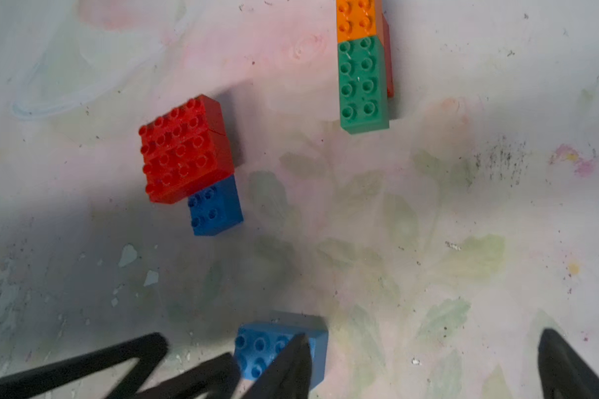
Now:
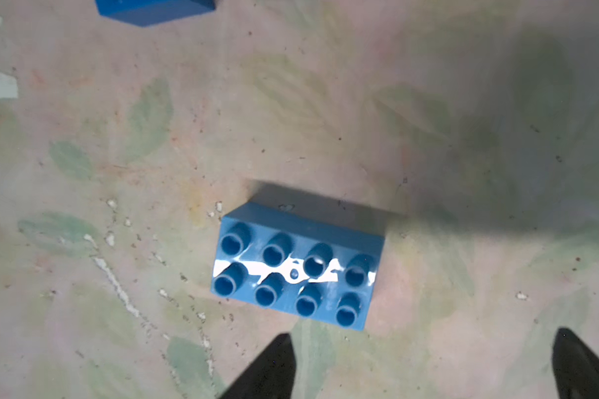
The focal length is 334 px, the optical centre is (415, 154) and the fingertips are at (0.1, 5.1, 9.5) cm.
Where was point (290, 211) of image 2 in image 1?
[277, 322]
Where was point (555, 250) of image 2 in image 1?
[429, 324]
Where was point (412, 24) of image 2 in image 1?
[331, 207]
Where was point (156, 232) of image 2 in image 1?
[210, 347]
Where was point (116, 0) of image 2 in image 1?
[200, 228]
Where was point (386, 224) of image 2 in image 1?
[328, 322]
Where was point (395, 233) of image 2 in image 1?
[334, 327]
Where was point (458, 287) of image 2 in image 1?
[375, 361]
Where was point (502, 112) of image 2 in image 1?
[382, 242]
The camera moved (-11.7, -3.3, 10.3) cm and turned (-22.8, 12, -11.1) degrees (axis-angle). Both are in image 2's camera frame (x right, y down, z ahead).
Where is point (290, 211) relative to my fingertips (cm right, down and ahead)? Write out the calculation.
Same point in image 1: (277, 322)
Lens distortion: small
Corrected for the turn = (277, 322) rotated by (22.8, -12, 11.1) degrees = (186, 151)
Disparity in x = 186 − 290 = -104 px
Pixels from centre = 186 − 415 = -229 px
Depth = (focal length × move right − pixels from centre × move ahead) / disparity = (334 × (-11.7) − (-229) × 10.3) / (-104) = (-3907.8 − (-2358.7)) / (-104) = -1549.1 / (-104) = 14.9 cm
Right of the camera = (x − centre x) × depth / focal length = (290 − 415) × 14.9 / 334 = -5.6 cm
Down from the camera = (y − centre y) × depth / focal length = (211 − 154) × 14.9 / 334 = 2.5 cm
From the fingertips = (right, down, depth) − fingertips = (-5.6, 2.5, 14.9) − (0.1, 5.1, 9.5) = (-5.7, -2.6, 5.4) cm
Between the fingers? no
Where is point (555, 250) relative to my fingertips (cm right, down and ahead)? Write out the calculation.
Same point in image 1: (429, 324)
Lens distortion: small
Corrected for the turn = (429, 324) rotated by (22.8, -12, 11.1) degrees = (342, 174)
Disparity in x = 342 − 555 = -213 px
Pixels from centre = 342 − 415 = -73 px
Depth = (focal length × move right − pixels from centre × move ahead) / disparity = (334 × (-11.7) − (-73) × 10.3) / (-213) = (-3907.8 − (-751.9)) / (-213) = -3155.9 / (-213) = 14.8 cm
Right of the camera ≈ 6.2 cm
Down from the camera ≈ 4.0 cm
From the fingertips = (right, down, depth) − fingertips = (6.2, 4.0, 14.8) − (0.1, 5.1, 9.5) = (6.1, -1.1, 5.3) cm
Between the fingers? no
